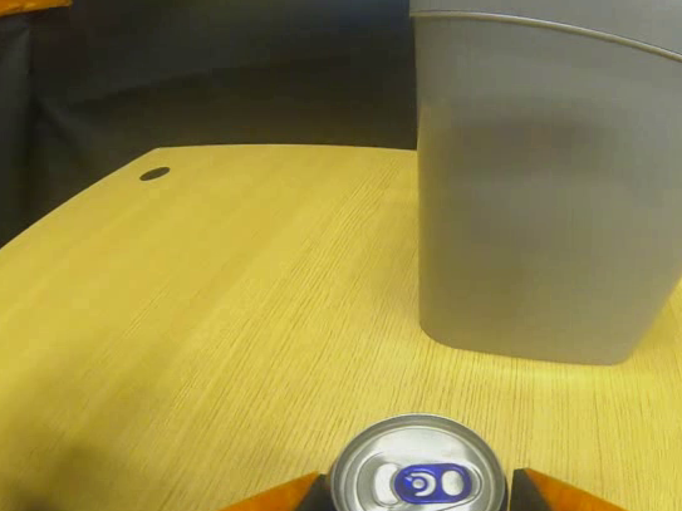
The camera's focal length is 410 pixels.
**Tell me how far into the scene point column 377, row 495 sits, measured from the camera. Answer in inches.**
About 4.3 inches

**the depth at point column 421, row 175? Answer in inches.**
About 7.9 inches

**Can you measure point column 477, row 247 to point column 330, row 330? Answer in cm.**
About 13.2 centimeters

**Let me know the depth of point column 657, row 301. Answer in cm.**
About 17.9 centimeters

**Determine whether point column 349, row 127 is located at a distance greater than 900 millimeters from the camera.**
No

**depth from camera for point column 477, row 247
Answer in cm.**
About 19.7 centimeters

